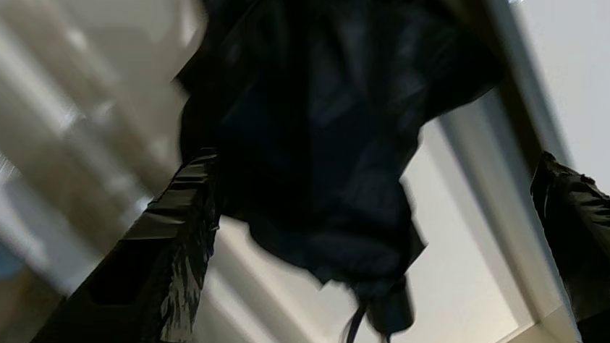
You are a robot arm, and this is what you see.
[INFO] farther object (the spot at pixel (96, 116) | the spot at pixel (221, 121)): spot at pixel (96, 116)
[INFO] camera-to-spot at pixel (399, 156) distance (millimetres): 252
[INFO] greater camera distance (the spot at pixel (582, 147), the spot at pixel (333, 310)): spot at pixel (333, 310)
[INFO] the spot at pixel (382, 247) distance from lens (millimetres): 245
